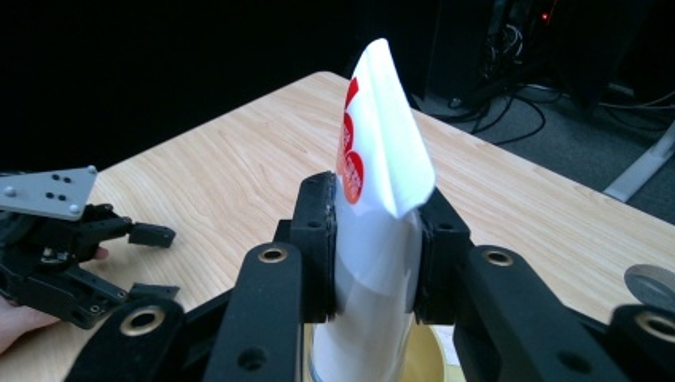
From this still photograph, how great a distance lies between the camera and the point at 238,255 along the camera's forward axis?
0.348 metres

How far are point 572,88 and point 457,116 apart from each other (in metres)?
0.454

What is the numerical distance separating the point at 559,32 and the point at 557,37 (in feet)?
0.064

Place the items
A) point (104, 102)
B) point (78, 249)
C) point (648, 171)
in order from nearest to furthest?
1. point (78, 249)
2. point (104, 102)
3. point (648, 171)

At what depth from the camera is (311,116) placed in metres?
0.521

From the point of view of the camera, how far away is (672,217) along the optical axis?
3.680 ft

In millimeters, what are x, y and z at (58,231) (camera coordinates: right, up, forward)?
(-202, -30, 249)

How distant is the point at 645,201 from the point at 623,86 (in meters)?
0.772

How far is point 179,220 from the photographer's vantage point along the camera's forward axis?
390 millimetres

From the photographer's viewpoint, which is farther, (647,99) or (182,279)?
(647,99)

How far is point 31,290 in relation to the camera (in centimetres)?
24.2

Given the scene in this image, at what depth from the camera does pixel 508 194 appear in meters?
0.377

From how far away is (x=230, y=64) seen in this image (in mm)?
821

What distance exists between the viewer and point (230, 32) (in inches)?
31.27

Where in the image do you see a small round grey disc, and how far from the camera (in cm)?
(650, 287), 29.9 cm

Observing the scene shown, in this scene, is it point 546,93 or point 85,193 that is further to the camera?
point 546,93

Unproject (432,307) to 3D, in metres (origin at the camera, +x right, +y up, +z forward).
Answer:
(0.022, -0.027, 0.081)

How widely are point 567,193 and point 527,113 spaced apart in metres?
1.394

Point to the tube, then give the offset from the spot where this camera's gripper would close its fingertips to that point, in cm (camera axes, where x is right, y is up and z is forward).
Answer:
(378, 231), offset (-0.1, -0.2, -4.3)
